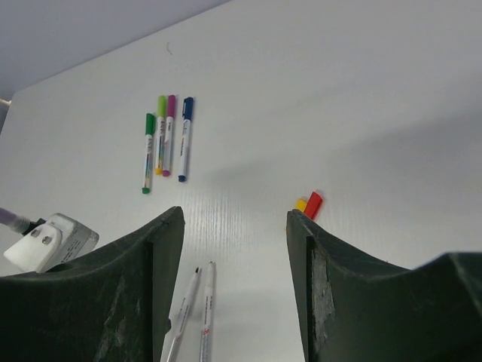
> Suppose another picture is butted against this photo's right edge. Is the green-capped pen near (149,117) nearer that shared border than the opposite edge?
no
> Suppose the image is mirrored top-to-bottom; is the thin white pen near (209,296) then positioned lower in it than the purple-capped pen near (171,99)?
no
